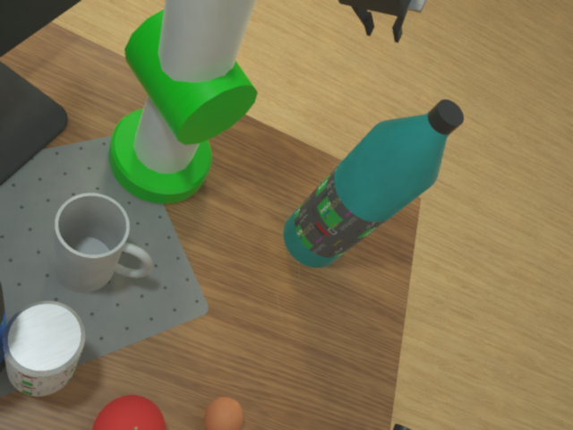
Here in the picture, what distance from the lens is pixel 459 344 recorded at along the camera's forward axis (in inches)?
67.48

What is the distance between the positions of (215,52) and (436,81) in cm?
188.6

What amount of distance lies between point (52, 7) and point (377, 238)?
0.53 metres

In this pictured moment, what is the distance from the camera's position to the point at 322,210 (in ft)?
2.18

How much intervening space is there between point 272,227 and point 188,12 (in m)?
0.36

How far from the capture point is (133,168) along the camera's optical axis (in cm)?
67.8

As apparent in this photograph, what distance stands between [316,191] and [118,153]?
0.25 metres

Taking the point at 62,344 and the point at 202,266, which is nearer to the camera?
the point at 62,344

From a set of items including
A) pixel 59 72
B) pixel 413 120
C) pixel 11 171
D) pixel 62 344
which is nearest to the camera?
pixel 62 344

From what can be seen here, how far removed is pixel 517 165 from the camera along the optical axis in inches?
86.27

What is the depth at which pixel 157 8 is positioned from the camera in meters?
1.81

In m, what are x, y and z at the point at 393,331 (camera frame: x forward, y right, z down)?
(0.767, 0.148, 0.162)

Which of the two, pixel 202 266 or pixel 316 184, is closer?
pixel 202 266

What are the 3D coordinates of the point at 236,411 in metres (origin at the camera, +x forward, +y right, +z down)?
(0.598, -0.054, 0.212)

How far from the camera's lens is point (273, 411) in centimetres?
65.5

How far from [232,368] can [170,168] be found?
0.25 meters

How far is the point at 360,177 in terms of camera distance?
1.935ft

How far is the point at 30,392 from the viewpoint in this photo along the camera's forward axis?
54.5 cm

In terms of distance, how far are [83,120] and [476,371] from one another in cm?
142.4

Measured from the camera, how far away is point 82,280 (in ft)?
1.94

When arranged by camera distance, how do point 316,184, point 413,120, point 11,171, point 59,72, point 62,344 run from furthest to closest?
point 316,184, point 59,72, point 11,171, point 413,120, point 62,344

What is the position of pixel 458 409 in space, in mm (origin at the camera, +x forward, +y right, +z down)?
(1614, 501, 566)
